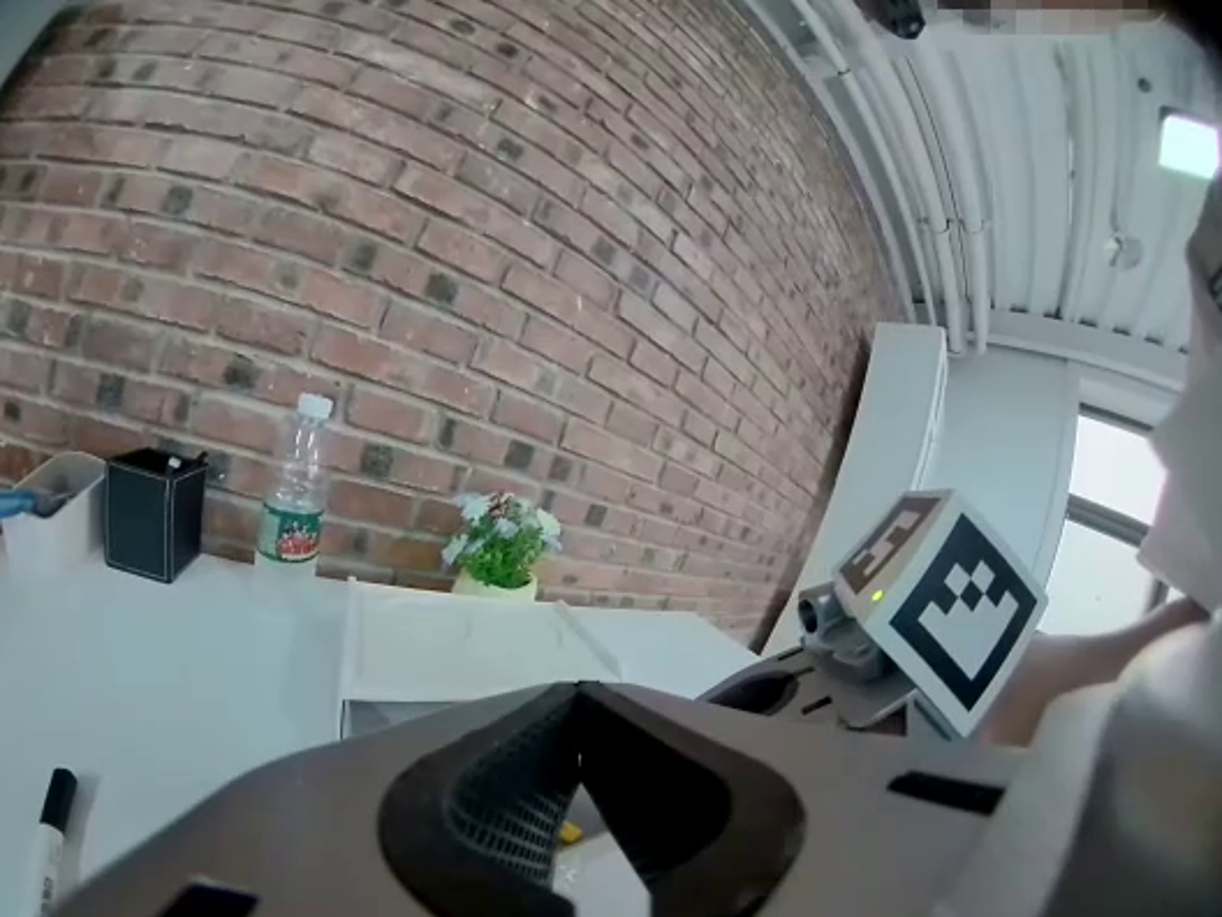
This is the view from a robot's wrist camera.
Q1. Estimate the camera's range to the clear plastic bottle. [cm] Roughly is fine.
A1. Approximately 28 cm

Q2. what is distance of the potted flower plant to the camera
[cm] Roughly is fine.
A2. Approximately 41 cm

